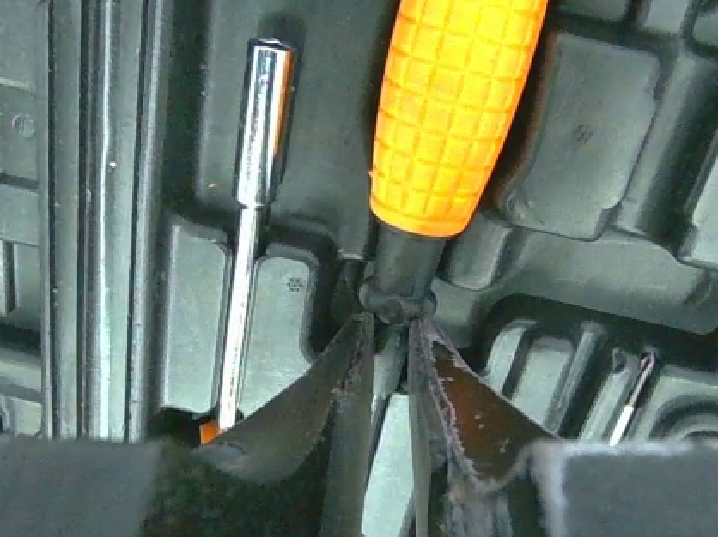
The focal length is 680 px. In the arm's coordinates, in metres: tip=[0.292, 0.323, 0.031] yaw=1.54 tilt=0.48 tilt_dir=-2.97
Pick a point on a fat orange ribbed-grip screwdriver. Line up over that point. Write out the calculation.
Fat orange ribbed-grip screwdriver: pixel (474, 0)
Where the gripper would land: (392, 322)
Offset right in the picture ≈ 0.015 m
Offset up in the picture ≈ 0.068 m
Picture right, in the arm's axes = (cos(yaw), sin(yaw)) = (cos(1.54), sin(1.54)) = (0.031, 1.000)
Picture up, in the arm's axes = (-sin(yaw), cos(yaw)) = (-1.000, 0.031)
Move = offset right × picture right + offset up × picture up = 0.015 × (0.031, 1.000) + 0.068 × (-1.000, 0.031) = (-0.068, 0.017) m
New position = tip + move = (0.292, 0.323) + (-0.068, 0.017) = (0.224, 0.340) m
Length of the move = √((-0.068)² + 0.017²) = 0.070 m
Already lined up (within 0.02 m)? 0.070 ≥ 0.02, so no
